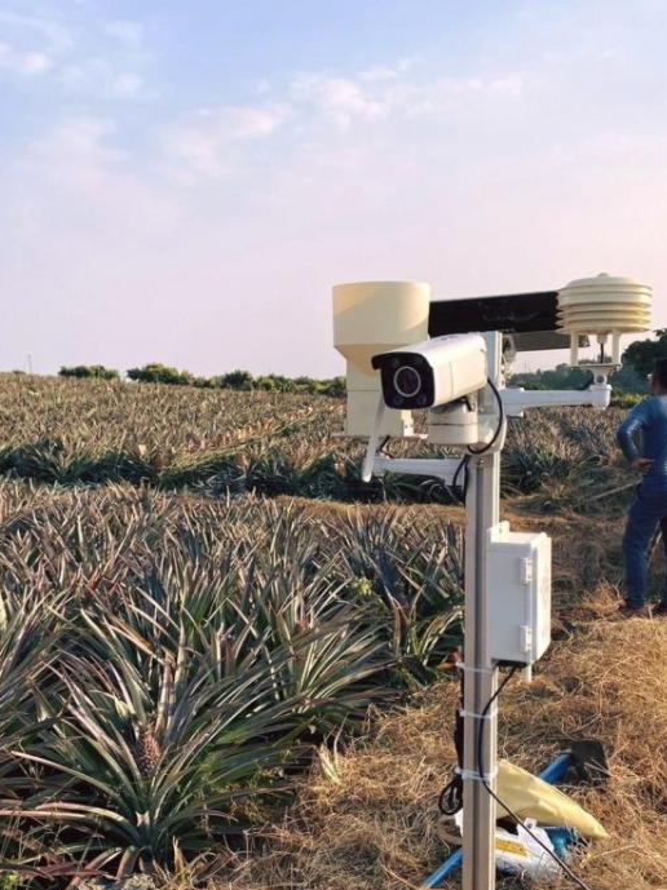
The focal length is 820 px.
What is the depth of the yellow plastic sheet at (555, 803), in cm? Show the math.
Edge pixels: (497, 806), (609, 837)
Actual size ≈ 35.2 cm
Size in pixels = √((609 - 497)² + (837 - 806)²) = 116 px
Distance from the camera = focal length · actual size / size in pixels = 820 · 35.2 / 116 = 248.8 cm
